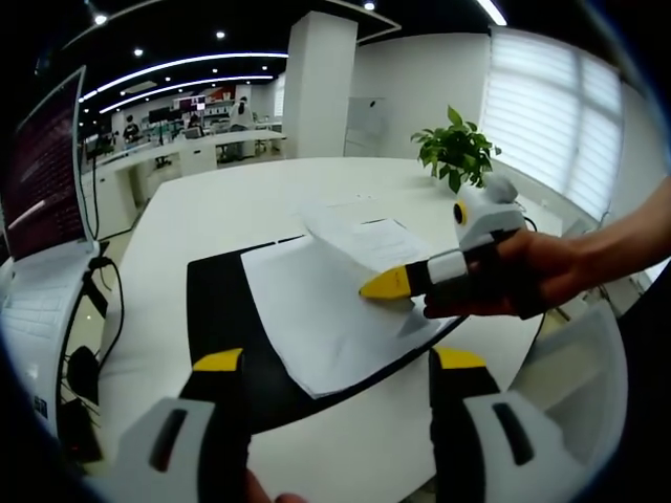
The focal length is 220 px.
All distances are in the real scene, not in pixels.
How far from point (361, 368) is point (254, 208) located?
0.484m

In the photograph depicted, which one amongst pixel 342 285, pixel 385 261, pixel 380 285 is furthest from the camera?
pixel 385 261

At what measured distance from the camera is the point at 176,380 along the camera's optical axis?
0.180 m

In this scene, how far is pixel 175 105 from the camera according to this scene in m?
3.236

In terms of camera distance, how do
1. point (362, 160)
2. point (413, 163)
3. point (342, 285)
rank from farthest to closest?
point (413, 163) > point (362, 160) > point (342, 285)

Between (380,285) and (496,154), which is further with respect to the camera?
(496,154)

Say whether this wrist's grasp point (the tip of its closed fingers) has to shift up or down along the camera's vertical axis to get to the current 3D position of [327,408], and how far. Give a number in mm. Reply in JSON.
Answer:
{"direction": "down", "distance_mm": 108}

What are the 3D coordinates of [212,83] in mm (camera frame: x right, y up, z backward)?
(-4104, 5510, -4738)

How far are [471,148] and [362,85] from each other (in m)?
3.180

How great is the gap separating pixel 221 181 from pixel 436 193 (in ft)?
2.826

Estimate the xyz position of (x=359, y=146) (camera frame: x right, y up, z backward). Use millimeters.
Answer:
(356, 1788, -3431)

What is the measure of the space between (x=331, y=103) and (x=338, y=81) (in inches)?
13.46

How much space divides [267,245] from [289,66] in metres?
3.151

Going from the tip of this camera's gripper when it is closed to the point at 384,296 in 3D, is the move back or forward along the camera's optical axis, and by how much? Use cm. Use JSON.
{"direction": "forward", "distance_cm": 7.6}

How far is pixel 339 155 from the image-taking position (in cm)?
306.6

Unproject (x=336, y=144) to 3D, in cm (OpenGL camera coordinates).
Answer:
(-2.9, 155.0, -291.7)

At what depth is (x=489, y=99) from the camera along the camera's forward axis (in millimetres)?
1554

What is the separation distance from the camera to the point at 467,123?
0.752 meters

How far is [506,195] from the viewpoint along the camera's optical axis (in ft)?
0.566

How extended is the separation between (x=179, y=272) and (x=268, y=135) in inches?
92.78

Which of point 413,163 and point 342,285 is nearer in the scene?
point 342,285

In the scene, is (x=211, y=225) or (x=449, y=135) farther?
(x=449, y=135)

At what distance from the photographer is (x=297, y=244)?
0.423 metres

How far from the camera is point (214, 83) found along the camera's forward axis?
478.5 centimetres

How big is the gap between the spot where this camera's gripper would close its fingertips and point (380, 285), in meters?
0.090

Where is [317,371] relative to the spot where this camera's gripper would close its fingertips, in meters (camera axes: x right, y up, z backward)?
(-0.027, -0.077, -0.108)

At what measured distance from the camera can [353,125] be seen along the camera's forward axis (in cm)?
325.1
